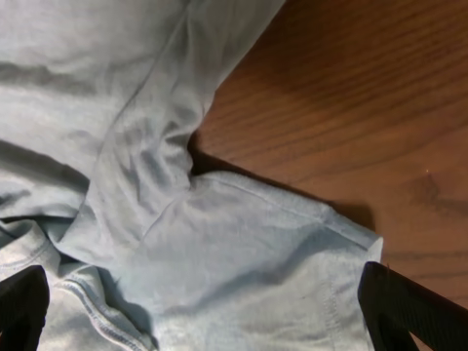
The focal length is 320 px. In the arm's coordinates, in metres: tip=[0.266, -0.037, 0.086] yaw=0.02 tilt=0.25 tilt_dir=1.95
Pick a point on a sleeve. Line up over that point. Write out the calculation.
Sleeve: pixel (262, 254)
Where the gripper would land: (216, 199)
Gap right in the image ~ 0.029 m
Gap up in the image ~ -0.036 m
Image right, in the arm's axes = (cos(yaw), sin(yaw)) = (cos(0.02), sin(0.02)) = (1.000, 0.020)
Image up, in the arm's axes = (-sin(yaw), cos(yaw)) = (-0.020, 1.000)
Move = gap right * image right + gap up * image up = 0.029 * (1.000, 0.020) + (-0.036) * (-0.020, 1.000) = (0.030, -0.035) m
New position = tip + move = (0.266, -0.037) + (0.030, -0.035) = (0.296, -0.072) m
Length of the move = sqrt(0.030**2 + (-0.035)**2) = 0.046 m
Lined up already (within 0.02 m)? 0.046 >= 0.02, so no
